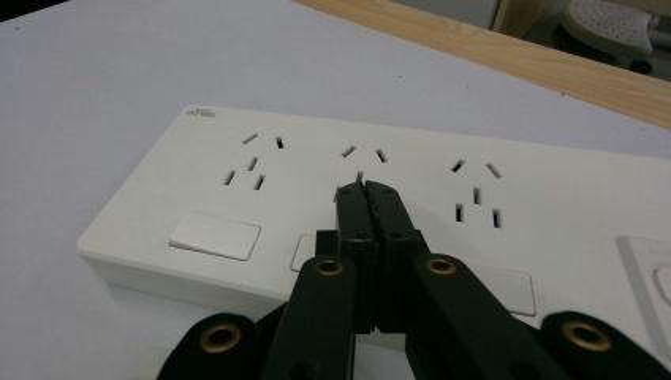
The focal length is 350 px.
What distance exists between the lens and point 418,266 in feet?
0.228

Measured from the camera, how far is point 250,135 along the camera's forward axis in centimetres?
15.2

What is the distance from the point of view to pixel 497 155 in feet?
0.453

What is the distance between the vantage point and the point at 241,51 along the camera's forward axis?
252 mm

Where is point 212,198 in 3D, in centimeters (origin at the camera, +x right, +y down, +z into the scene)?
(-4.6, 0.3, 12.9)

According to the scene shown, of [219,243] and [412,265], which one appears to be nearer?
[412,265]

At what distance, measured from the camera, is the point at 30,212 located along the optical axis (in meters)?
0.160

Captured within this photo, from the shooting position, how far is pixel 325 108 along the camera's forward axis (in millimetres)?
203

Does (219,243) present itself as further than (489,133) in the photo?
No

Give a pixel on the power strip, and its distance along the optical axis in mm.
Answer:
[238,197], 129 mm

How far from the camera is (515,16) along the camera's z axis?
1246 millimetres

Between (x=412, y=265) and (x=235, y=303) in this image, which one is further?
(x=235, y=303)

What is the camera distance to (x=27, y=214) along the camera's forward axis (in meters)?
0.160

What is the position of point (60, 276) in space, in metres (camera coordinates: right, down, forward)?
(-0.111, 0.035, 0.138)

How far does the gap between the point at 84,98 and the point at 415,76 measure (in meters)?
0.213

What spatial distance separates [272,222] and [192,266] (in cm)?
3.0

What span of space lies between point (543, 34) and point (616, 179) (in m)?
1.720

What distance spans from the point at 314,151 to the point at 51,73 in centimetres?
22.7

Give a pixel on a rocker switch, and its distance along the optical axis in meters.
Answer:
[216,236], 0.117 meters
